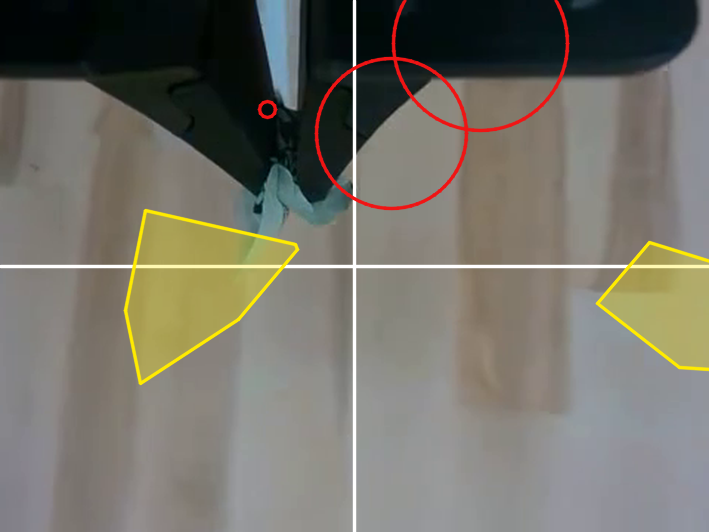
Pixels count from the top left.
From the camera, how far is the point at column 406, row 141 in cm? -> Roughly 25.3 cm
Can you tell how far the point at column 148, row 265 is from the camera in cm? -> Roughly 24.4 cm
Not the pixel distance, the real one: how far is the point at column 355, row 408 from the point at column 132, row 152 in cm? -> Roughly 18.1 cm
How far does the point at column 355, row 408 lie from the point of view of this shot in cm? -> Roughly 24.0 cm
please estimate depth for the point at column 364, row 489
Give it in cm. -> Roughly 23.5 cm
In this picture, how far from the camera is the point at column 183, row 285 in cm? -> Roughly 24.3 cm
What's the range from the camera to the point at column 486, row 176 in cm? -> Roughly 24.5 cm
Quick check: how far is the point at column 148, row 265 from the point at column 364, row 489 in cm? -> Roughly 15.7 cm
